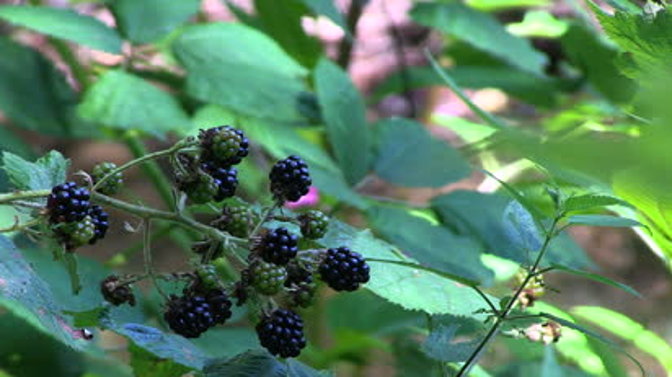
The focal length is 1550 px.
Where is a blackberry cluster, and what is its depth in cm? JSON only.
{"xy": [198, 312], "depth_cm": 57.6}
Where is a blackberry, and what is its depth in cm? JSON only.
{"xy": [344, 270], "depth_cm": 57.9}
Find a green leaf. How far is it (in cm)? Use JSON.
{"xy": [405, 276], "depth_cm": 64.2}
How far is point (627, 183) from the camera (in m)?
0.579
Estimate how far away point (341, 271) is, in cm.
57.9
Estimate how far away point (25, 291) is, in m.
0.546
